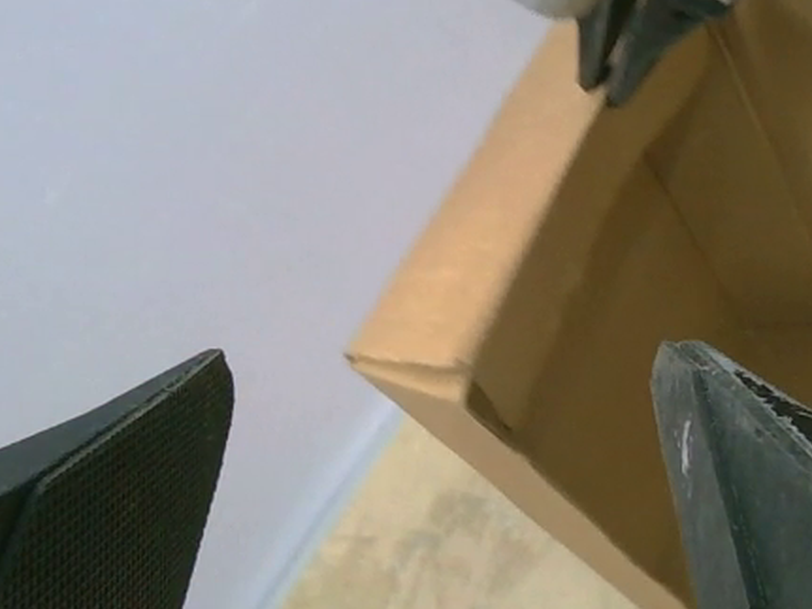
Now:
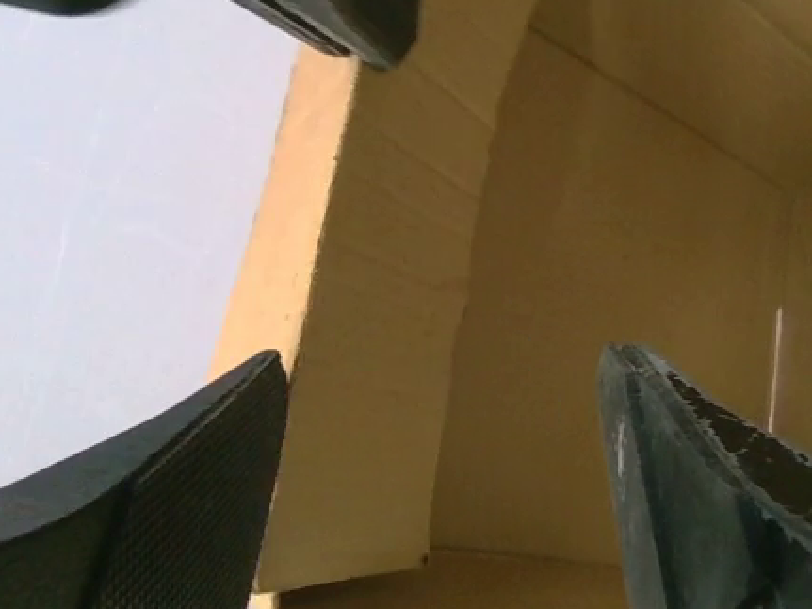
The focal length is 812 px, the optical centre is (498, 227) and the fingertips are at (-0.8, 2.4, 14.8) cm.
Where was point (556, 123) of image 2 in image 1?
[637, 218]
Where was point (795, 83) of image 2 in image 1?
[786, 251]
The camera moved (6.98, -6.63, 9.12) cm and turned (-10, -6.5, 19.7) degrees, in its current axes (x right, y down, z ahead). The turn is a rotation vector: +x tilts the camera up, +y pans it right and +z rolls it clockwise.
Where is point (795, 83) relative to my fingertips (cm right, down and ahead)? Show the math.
In image 1: (786, 251)
Lens distortion: small
Corrected for the turn = (786, 251) rotated by (10, 6.5, -19.7) degrees = (866, -14)
Disparity in y = -14 - 83 = -97 px
Pixels from centre = -14 - 227 = -241 px
Depth = (focal length × move down - pixels from centre × move ahead) / disparity = (812 × (-6.63) - (-241) × 9.12) / (-97) = (-5383.56 - (-2197.92)) / (-97) = -3185.64 / (-97) = 32.8 cm
Right of the camera = (x - centre x) × depth / focal length = (795 - 498) × 32.8 / 812 = 12.0 cm
Down from the camera = (y - centre y) × depth / focal length = (83 - 227) × 32.8 / 812 = -5.8 cm
Offset = (right, down, depth) - fingertips = (12.0, -5.8, 32.8) - (-0.8, 2.4, 14.8) = (12.8, -8.2, 18.0) cm
Between the fingers? no
